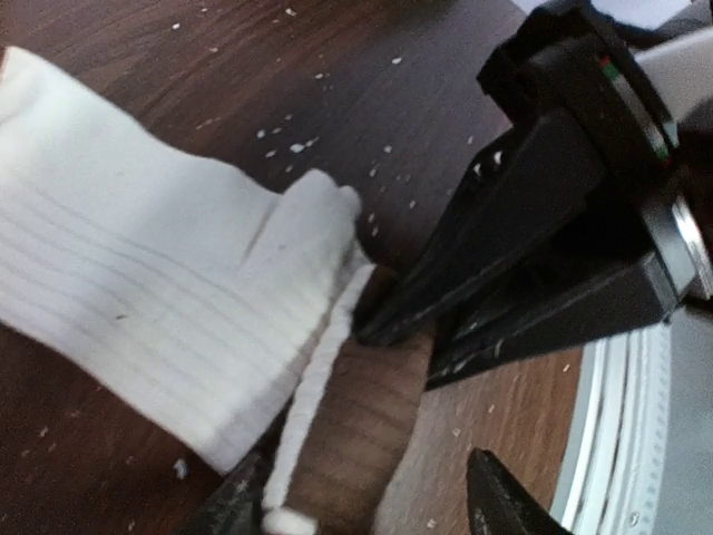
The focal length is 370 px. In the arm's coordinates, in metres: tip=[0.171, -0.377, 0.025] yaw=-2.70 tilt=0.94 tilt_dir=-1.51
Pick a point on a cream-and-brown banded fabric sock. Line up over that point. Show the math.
Cream-and-brown banded fabric sock: pixel (352, 412)
Spot straight below the gripper: (370, 469)
Gap right in the image ≈ -0.009 m
Gap up in the image ≈ 0.015 m
Image right, in the arm's axes = (cos(yaw), sin(yaw)) = (cos(-2.70), sin(-2.70)) = (-0.904, -0.427)
Image up, in the arm's axes = (-sin(yaw), cos(yaw)) = (0.427, -0.904)
Move = gap right × image right + gap up × image up = -0.009 × (-0.904, -0.427) + 0.015 × (0.427, -0.904) = (0.015, -0.010) m
Goal = tip + move = (0.171, -0.377) + (0.015, -0.010) = (0.186, -0.387) m
Distance to move = √(0.015² + (-0.010)²) = 0.018 m
Lined up to begin with (within 0.02 m)? 0.018 < 0.02, so yes
